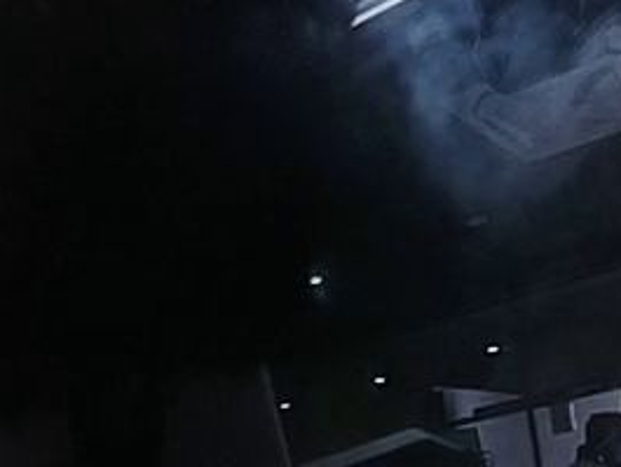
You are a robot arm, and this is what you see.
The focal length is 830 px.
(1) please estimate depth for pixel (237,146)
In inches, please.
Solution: 1.6 in
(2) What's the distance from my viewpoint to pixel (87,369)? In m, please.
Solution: 0.040 m
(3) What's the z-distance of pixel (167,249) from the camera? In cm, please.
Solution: 4.0 cm
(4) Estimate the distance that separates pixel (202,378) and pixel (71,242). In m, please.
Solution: 0.009 m
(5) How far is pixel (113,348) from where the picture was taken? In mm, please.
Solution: 40 mm
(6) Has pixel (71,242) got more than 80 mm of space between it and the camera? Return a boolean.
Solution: false
